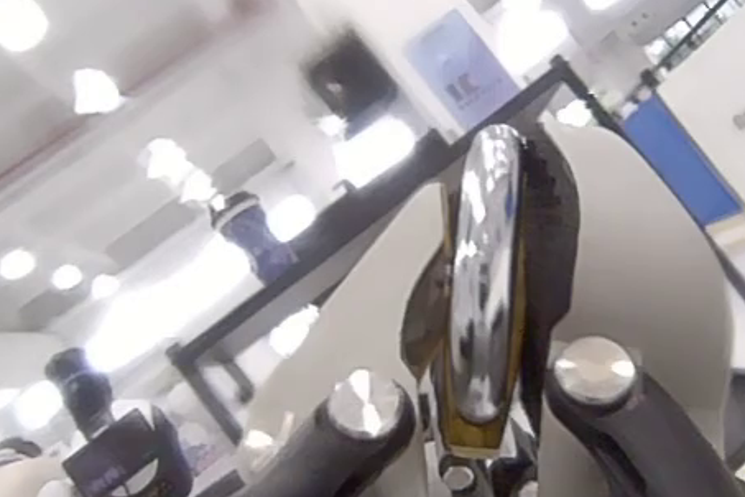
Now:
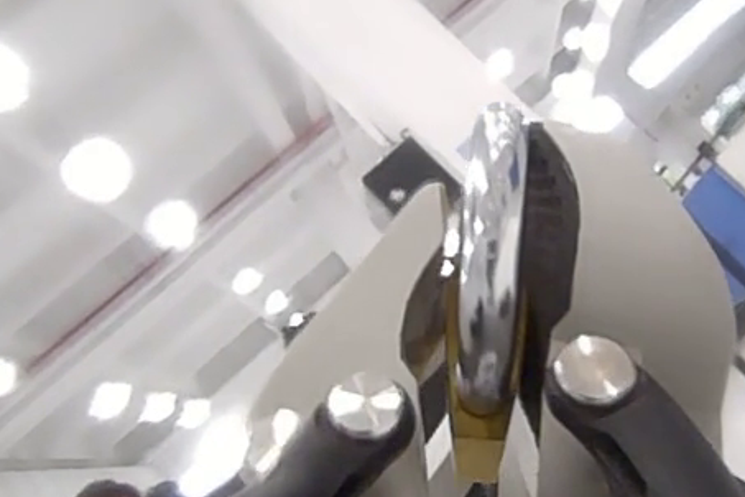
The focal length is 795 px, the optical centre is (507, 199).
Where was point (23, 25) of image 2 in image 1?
out of view
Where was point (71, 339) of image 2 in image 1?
out of view
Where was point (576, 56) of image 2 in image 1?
out of view
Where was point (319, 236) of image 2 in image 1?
[248, 121]
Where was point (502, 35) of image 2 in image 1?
out of view
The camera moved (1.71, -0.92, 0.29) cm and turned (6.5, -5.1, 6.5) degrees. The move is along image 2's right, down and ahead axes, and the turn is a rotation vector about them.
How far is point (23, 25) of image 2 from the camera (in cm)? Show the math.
Match in image 1: out of view, so can't triangulate
Depth ≈ 369.9 cm
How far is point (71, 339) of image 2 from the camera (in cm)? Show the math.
Match in image 1: out of view, so can't triangulate
Depth ≈ 557.9 cm
